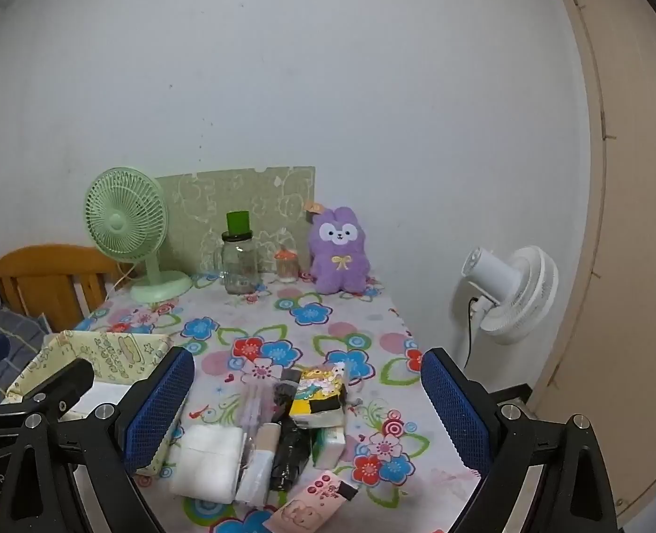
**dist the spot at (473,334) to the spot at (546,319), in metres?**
~0.578 metres

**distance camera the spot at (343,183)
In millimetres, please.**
~726 millimetres

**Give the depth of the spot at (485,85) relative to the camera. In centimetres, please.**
~64.8 centimetres

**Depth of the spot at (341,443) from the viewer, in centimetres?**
~23.5 centimetres

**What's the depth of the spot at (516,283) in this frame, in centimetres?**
~64.3 centimetres

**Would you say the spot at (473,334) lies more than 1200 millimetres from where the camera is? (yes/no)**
no

